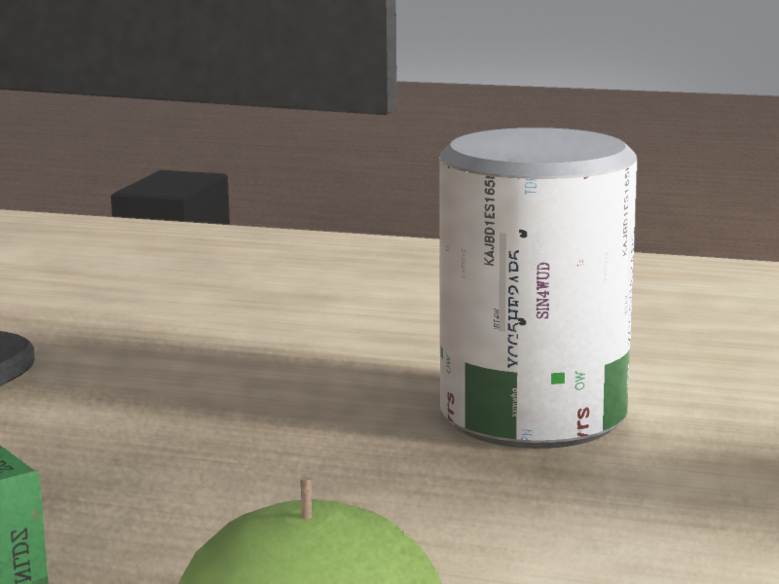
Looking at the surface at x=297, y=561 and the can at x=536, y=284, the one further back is the can at x=536, y=284.
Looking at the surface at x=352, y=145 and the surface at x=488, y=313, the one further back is the surface at x=352, y=145.
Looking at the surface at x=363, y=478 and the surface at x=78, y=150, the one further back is the surface at x=78, y=150.
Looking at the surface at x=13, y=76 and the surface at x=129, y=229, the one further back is the surface at x=129, y=229.
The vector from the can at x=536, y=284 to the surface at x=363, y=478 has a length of 9 centimetres.
